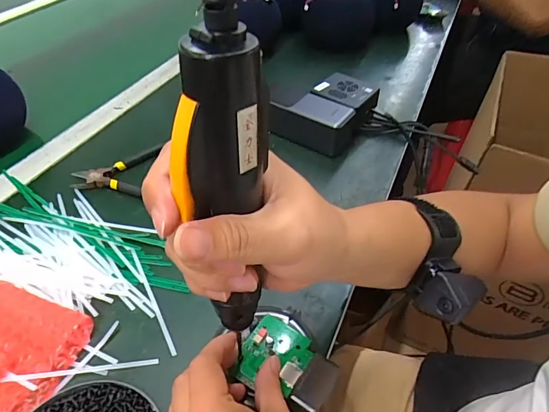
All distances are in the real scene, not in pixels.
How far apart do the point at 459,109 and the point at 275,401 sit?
1159 mm

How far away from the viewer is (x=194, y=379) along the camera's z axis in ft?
0.815

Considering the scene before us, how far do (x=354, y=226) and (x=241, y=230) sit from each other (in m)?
0.089

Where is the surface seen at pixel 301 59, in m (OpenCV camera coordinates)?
(0.050, -0.273, 0.733)

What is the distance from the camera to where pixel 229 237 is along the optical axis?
175mm

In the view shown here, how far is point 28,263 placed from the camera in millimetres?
382

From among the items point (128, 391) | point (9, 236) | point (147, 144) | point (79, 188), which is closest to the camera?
point (128, 391)

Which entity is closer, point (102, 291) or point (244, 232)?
point (244, 232)

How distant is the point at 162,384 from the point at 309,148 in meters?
0.341

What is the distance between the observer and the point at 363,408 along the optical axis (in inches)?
16.94

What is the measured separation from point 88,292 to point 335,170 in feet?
1.013

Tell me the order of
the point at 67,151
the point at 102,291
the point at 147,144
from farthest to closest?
the point at 147,144, the point at 67,151, the point at 102,291

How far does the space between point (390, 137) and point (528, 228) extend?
24.3 cm

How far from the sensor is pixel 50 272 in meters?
0.375

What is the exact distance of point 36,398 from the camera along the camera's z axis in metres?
0.297

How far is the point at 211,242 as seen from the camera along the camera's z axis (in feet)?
0.559

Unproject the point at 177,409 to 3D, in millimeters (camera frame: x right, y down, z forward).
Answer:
(-62, 130, 251)

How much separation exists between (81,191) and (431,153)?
0.463 meters

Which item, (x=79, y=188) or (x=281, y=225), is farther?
(x=79, y=188)

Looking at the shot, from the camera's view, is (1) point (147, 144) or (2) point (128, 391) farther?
(1) point (147, 144)

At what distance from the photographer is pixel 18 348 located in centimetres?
31.8

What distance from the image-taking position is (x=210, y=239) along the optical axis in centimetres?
17.0

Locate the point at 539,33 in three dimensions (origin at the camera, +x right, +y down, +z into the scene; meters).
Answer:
(0.671, -0.437, 0.995)
